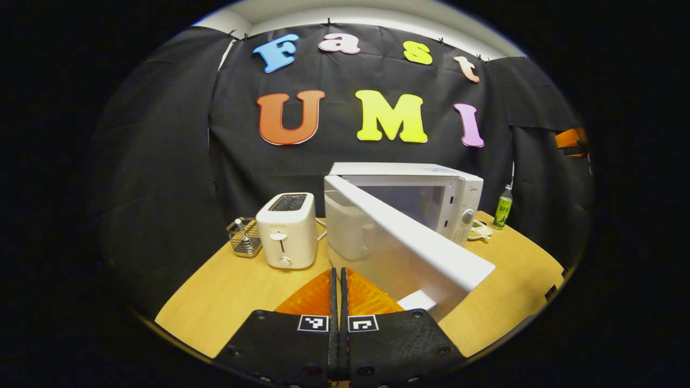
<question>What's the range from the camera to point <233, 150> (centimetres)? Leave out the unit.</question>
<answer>64.7</answer>
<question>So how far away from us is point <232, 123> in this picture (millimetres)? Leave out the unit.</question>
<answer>612</answer>
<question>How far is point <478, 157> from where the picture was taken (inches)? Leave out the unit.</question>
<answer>27.9</answer>
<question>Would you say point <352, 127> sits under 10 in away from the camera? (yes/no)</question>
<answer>No.</answer>
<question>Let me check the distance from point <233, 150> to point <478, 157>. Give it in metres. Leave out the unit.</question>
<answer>1.243</answer>
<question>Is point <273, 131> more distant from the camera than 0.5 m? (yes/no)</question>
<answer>Yes.</answer>
